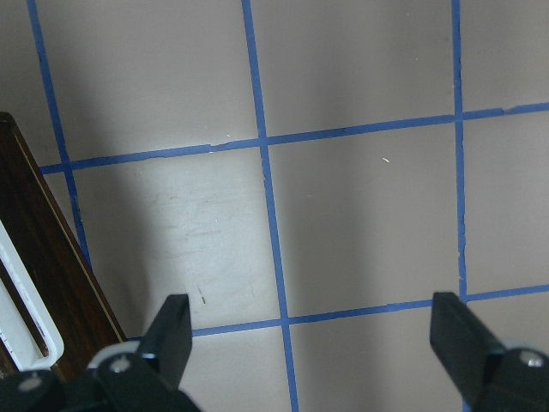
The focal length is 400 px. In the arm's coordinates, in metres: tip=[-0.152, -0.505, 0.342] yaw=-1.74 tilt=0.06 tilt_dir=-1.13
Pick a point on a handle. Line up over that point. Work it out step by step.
Handle: pixel (21, 347)
Going straight down, the gripper lands at: (283, 189)
Error right in the picture ≈ -0.229 m
Error up in the picture ≈ -0.106 m
Picture right, in the arm's axes = (cos(yaw), sin(yaw)) = (cos(-1.74), sin(-1.74)) = (-0.168, -0.986)
Picture up, in the arm's axes = (-sin(yaw), cos(yaw)) = (0.986, -0.168)
Move = error right × picture right + error up × picture up = -0.229 × (-0.168, -0.986) + (-0.106) × (0.986, -0.168) = (-0.066, 0.244) m
New position = tip + move = (-0.152, -0.505) + (-0.066, 0.244) = (-0.218, -0.261) m
Length of the move = √((-0.066)² + 0.244²) = 0.253 m
Already lined up (within 0.02 m)? 0.253 ≥ 0.02, so no
